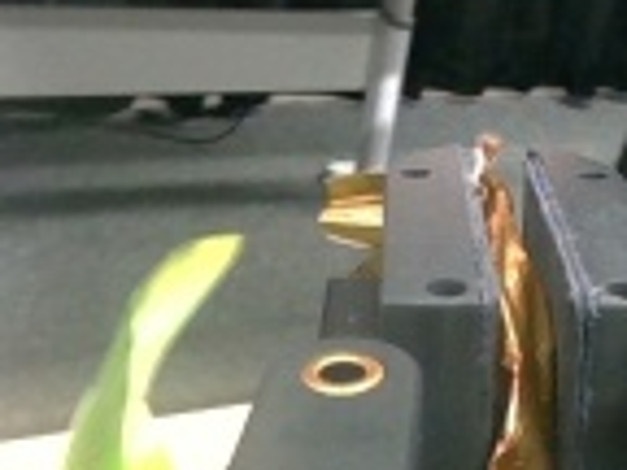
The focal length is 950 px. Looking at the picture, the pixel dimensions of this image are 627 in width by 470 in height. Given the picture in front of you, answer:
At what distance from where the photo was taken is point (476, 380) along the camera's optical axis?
8.3cm

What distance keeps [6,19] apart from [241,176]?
1.916ft

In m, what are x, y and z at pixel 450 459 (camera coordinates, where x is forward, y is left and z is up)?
(0.085, -0.013, -0.021)

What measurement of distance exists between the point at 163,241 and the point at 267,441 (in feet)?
5.51

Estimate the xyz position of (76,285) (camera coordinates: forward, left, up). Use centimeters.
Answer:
(157.5, 37.5, -8.2)

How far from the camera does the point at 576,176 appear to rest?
10.5cm

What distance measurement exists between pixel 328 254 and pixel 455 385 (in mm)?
1673

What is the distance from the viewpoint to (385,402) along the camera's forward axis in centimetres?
7.1

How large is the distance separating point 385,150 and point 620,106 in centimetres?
101.2

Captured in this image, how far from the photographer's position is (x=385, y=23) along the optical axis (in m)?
1.69

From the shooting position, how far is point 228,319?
1.55m

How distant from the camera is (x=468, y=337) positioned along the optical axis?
0.270ft

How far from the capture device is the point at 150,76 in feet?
5.46

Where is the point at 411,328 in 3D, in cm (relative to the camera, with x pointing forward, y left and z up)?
(8.2, -0.9, -0.8)

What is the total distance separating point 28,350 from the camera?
1.43 metres

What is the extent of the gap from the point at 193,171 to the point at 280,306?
0.48 meters

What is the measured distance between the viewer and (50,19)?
1.56 meters
